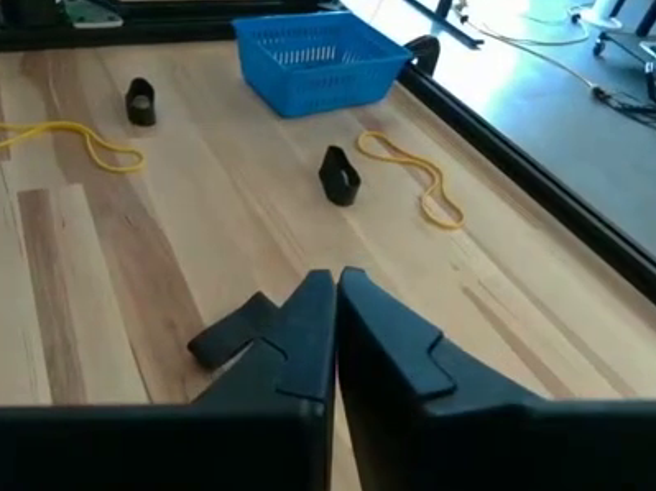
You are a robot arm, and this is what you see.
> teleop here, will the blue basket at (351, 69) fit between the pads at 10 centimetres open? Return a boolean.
false
